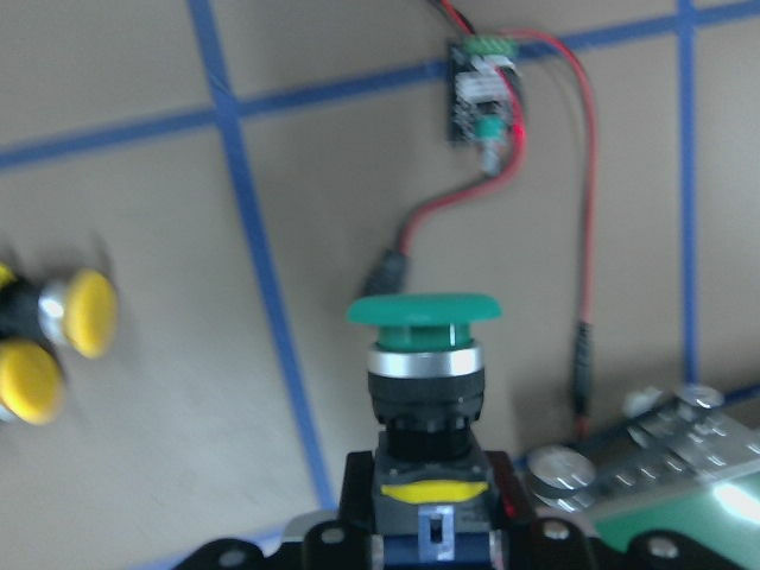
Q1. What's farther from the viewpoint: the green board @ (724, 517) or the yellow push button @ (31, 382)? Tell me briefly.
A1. The more distant is the green board.

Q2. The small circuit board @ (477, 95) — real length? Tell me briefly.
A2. Somewhere around 5.1 cm.

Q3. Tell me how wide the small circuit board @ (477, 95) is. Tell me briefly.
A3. Close to 3.2 cm.

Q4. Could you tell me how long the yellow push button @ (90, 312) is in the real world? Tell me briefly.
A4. It measures roughly 4.4 cm.

